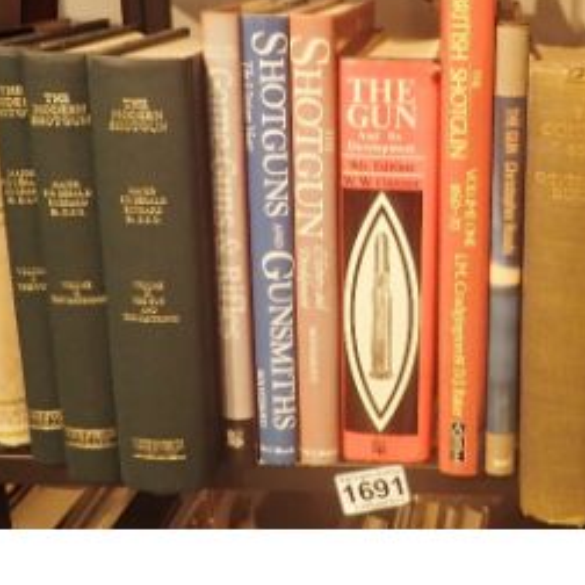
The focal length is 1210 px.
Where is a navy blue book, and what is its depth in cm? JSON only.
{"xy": [270, 226], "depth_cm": 62.4}
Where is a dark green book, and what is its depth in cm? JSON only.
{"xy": [159, 263], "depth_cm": 61.1}
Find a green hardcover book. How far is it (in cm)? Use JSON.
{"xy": [576, 282], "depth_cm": 60.1}
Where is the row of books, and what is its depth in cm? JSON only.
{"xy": [451, 247], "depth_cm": 62.0}
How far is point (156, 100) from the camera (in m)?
0.589
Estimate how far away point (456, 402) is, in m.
0.643
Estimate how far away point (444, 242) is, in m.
0.620
